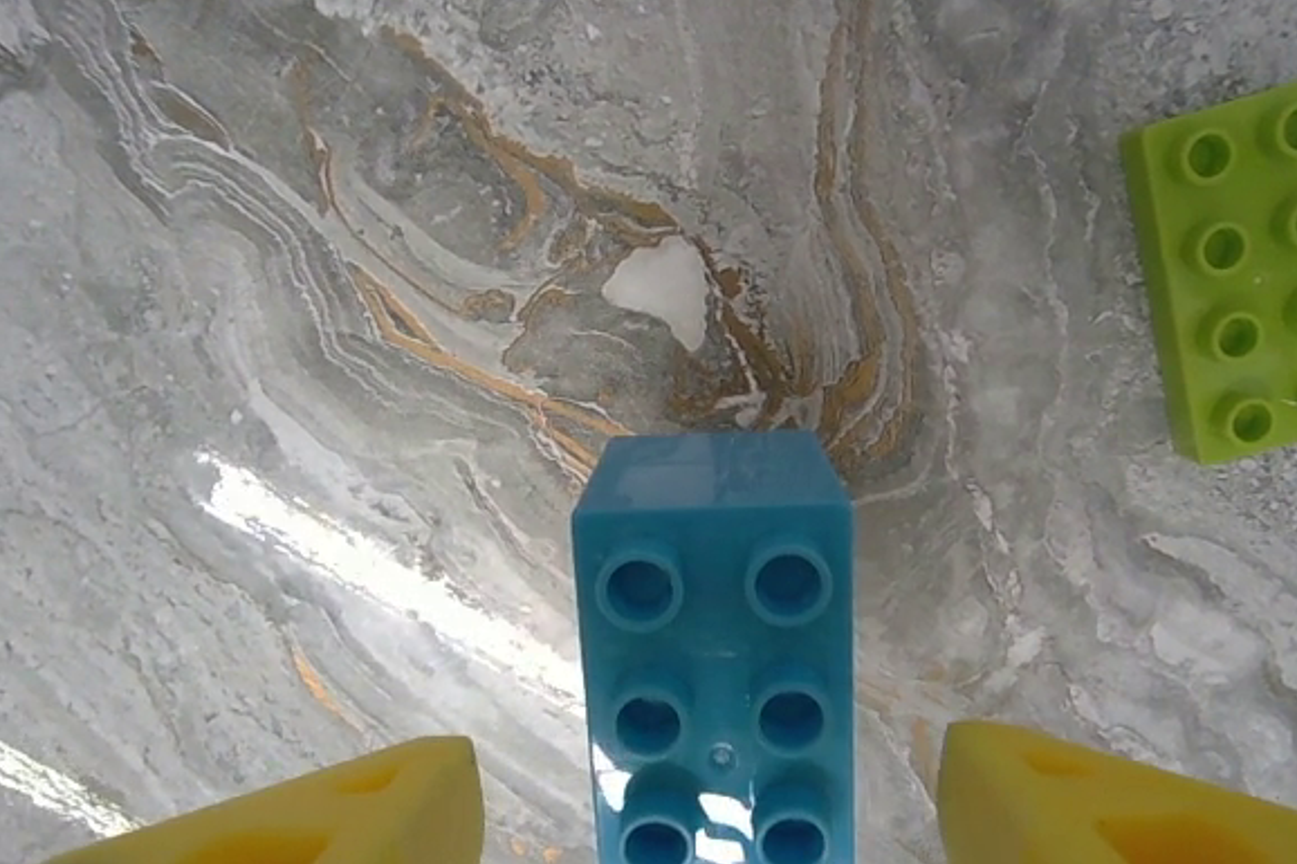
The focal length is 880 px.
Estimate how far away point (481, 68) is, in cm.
16.0
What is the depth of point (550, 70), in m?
0.159
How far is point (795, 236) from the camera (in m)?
0.165
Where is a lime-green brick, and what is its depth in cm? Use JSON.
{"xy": [1253, 270], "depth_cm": 15.5}
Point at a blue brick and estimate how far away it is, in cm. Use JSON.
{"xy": [714, 687], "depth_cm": 10.6}
